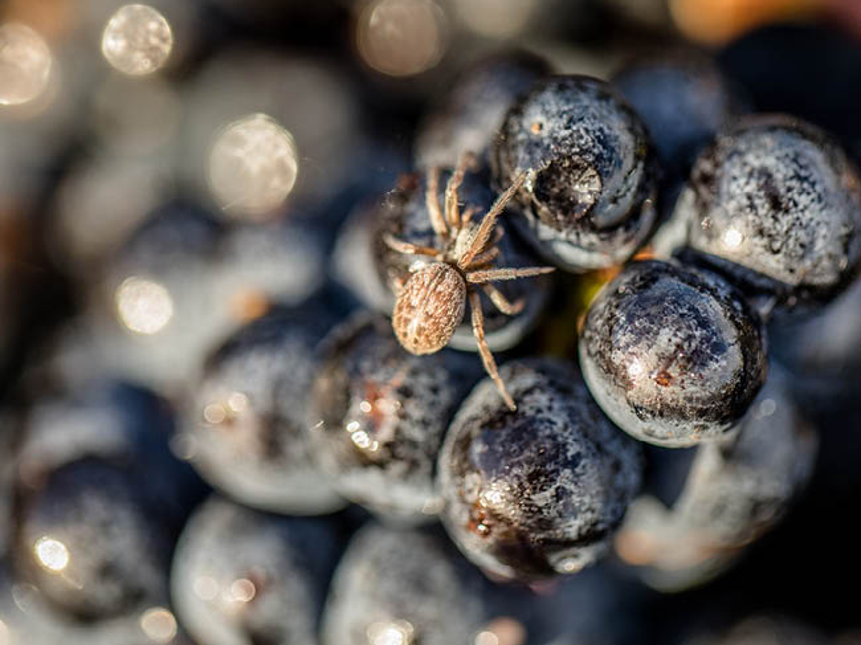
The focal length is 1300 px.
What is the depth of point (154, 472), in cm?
9.9
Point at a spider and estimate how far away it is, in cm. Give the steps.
Position in the image: (455, 273)
Opposite edges: (441, 347), (470, 156)
Size in the image = √((470 - 441)² + (347 - 156)²) = 193 px
Actual size ≈ 1.2 cm
Distance = focal length × actual size / size in the image = 1300 × 1.2 / 193 = 8.1 cm
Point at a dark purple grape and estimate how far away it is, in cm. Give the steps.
Position in the image: (534, 473)
Opposite edges: (529, 579), (542, 359)
Size in the image = √((542 - 529)² + (579 - 359)²) = 220 px
Actual size ≈ 1.4 cm
Distance = focal length × actual size / size in the image = 1300 × 1.4 / 220 = 8.3 cm
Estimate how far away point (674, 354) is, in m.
0.08
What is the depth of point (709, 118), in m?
0.09
